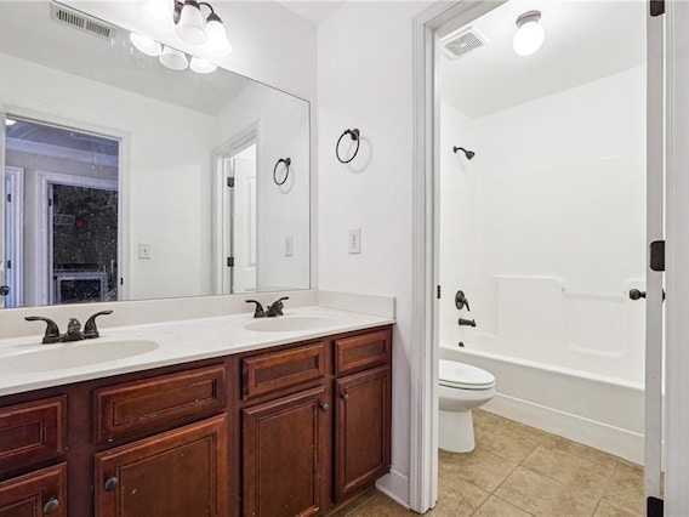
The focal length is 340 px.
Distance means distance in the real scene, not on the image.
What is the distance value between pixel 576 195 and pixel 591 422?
152 cm

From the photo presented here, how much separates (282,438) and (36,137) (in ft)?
4.63

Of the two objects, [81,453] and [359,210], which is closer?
[81,453]

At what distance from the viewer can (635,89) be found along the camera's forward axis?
2354 millimetres

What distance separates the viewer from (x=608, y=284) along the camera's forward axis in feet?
7.94

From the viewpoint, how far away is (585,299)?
2.52 metres

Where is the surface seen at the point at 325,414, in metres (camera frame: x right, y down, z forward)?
(-0.08, 0.61, 1.33)

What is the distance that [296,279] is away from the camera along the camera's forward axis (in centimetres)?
198

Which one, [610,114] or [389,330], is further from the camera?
[610,114]

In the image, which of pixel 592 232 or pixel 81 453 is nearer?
pixel 81 453

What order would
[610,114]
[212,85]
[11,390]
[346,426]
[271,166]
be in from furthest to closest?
[610,114]
[271,166]
[212,85]
[346,426]
[11,390]

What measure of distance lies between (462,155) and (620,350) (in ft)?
5.89

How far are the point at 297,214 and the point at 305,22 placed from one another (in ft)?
3.70

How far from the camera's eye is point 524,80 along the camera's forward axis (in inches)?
99.1

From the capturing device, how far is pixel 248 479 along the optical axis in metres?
1.10

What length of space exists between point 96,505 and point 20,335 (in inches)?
27.1

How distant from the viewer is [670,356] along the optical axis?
3.13ft

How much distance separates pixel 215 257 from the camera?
5.53 ft

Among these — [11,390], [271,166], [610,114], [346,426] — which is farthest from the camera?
[610,114]

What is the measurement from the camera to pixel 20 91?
118 cm

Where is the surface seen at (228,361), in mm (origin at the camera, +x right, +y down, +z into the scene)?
(-369, 325, 1066)

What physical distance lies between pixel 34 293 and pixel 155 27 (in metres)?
1.20

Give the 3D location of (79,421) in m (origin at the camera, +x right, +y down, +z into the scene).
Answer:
(-0.65, 0.40, 0.81)
